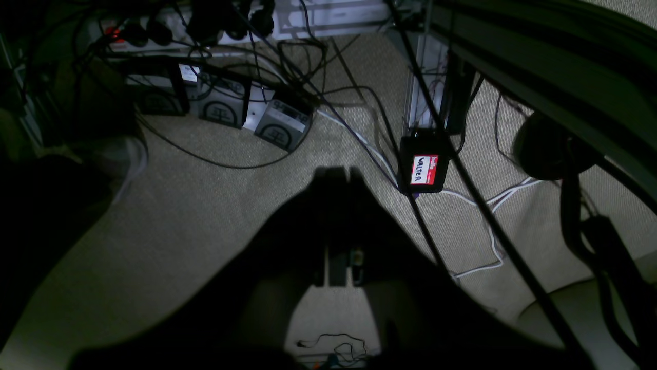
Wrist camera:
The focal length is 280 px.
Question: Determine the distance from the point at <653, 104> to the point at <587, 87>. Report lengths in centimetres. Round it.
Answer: Somewhere around 4 centimetres.

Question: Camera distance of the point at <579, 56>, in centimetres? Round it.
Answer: I'd estimate 17 centimetres.

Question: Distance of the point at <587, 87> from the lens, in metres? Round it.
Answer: About 0.16 metres from the camera.

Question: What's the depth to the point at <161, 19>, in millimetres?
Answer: It's about 432 millimetres away.

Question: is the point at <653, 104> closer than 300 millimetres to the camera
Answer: yes

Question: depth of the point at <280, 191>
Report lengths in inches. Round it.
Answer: The depth is 30 inches.

